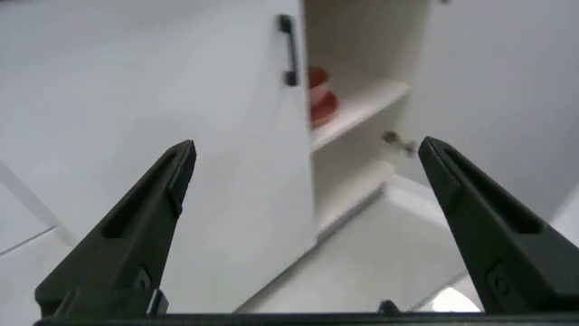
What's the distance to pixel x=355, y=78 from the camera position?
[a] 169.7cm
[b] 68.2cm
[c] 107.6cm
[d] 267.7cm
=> [b] 68.2cm
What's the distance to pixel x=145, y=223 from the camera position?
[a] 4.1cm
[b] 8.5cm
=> [b] 8.5cm
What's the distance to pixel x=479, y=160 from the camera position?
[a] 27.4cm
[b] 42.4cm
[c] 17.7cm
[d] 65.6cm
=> [d] 65.6cm
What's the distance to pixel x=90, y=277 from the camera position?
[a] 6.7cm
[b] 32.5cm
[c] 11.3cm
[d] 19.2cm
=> [a] 6.7cm
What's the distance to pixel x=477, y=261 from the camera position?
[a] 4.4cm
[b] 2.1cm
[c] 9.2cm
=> [c] 9.2cm
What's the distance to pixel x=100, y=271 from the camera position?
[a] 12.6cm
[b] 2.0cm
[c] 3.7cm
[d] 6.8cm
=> [d] 6.8cm
